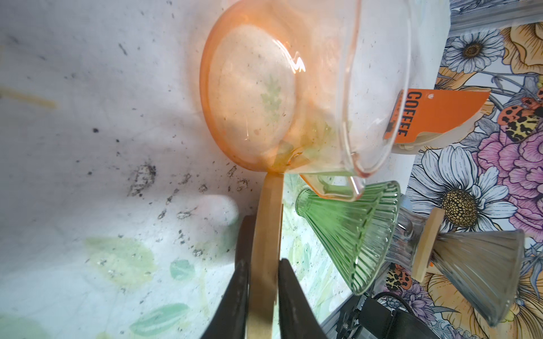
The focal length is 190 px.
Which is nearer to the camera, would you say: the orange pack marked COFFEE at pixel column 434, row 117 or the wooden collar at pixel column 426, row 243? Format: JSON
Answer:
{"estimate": "wooden collar"}
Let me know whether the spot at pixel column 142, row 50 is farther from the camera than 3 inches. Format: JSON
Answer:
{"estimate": true}
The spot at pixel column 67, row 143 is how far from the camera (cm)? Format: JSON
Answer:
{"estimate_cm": 8.4}
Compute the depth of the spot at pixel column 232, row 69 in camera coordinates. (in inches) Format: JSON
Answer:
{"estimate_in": 5.0}
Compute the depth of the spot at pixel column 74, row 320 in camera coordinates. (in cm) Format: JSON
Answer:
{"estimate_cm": 9.8}
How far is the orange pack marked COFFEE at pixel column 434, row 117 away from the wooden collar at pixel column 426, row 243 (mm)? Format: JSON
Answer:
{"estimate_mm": 219}
